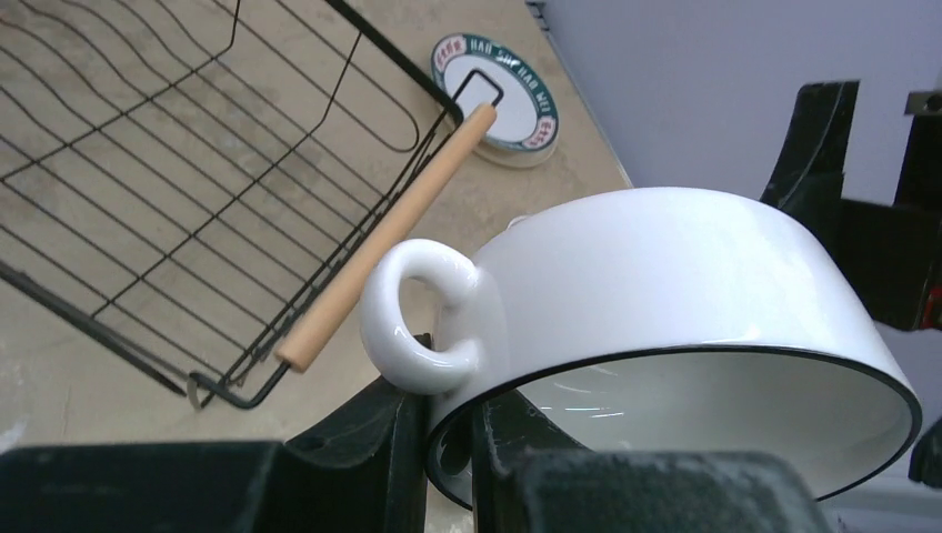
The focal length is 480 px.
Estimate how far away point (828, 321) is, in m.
0.081
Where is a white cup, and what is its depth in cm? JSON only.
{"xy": [659, 305], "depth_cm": 8.0}
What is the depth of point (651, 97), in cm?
79.2
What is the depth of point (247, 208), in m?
0.452
